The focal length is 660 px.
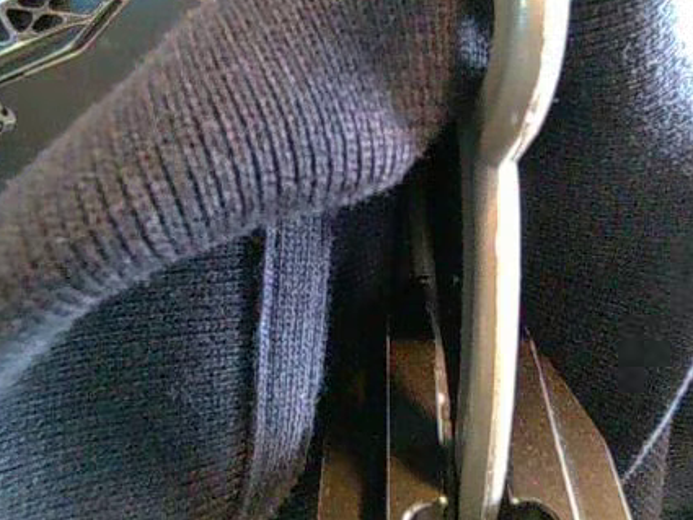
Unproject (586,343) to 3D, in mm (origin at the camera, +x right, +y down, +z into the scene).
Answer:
(32, 11, 88)

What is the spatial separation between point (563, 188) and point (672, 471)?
0.058 meters

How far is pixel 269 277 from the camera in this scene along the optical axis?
0.070m

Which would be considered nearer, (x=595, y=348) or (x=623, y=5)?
(x=623, y=5)

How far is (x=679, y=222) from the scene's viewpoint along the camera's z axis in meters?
0.076

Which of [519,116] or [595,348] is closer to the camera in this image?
[519,116]

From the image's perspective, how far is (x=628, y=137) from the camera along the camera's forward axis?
71 millimetres

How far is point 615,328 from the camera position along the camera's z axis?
86 mm

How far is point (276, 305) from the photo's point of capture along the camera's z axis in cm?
7.1

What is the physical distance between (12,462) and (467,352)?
0.045 meters

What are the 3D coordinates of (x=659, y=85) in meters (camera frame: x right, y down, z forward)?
(0.034, -0.019, 0.067)

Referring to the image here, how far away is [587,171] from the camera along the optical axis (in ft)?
0.249

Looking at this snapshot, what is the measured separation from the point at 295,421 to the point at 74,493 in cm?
2.3

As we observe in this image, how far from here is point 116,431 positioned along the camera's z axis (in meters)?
0.071

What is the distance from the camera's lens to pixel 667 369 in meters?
0.085

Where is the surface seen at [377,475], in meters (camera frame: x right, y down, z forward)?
(0.003, 0.022, 0.068)

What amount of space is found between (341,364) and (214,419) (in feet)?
0.057

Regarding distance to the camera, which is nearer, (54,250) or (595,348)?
(54,250)

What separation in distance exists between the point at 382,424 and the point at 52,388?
0.111 feet

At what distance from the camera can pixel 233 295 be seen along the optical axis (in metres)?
0.070

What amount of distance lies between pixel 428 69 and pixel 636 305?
4.5cm
